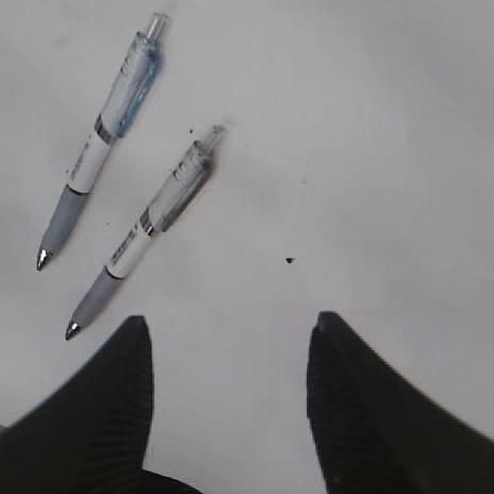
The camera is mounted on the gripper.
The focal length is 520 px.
how much left or right till im lined up with the grey pen @ 141,65
(in millimeters) Just the number. Positive means right.

-37

What is the depth gap between the gripper fingertips and the grey pen @ 141,65, along the approach direction only in millimeters? Just the number.

152

